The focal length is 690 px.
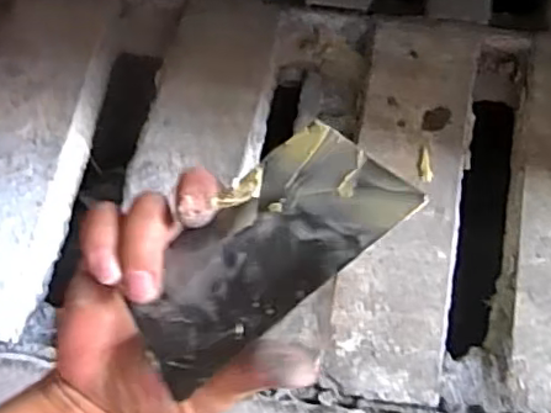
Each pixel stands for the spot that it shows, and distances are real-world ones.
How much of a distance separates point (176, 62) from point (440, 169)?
27.7 cm

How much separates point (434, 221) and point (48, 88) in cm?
39.3

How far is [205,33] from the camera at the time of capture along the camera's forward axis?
2.323ft

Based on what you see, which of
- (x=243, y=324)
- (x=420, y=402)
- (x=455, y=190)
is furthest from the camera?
(x=455, y=190)

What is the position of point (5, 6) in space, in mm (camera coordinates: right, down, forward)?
(-294, -217, 762)

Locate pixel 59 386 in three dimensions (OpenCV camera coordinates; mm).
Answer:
(-102, 85, 329)

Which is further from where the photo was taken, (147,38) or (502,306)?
(147,38)

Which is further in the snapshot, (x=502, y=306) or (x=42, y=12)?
(x=42, y=12)

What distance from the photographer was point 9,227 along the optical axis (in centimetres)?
64.4

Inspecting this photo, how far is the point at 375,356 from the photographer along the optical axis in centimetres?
57.7

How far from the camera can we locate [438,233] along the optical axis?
24.21 inches

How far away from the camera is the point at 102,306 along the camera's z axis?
0.331 m

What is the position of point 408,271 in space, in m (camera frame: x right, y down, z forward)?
(0.117, 0.057, 0.604)

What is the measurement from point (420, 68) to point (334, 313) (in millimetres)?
261

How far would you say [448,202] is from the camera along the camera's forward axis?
2.046 feet

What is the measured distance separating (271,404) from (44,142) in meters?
0.334

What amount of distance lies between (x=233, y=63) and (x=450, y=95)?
21.5 centimetres

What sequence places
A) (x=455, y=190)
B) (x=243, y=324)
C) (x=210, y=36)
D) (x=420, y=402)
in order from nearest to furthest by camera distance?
(x=243, y=324) → (x=420, y=402) → (x=455, y=190) → (x=210, y=36)

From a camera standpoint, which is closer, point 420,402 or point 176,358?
point 176,358

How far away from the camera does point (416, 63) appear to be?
2.236 ft

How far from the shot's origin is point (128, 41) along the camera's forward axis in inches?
29.36

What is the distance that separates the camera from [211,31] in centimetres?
70.9

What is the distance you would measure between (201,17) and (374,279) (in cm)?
32.4
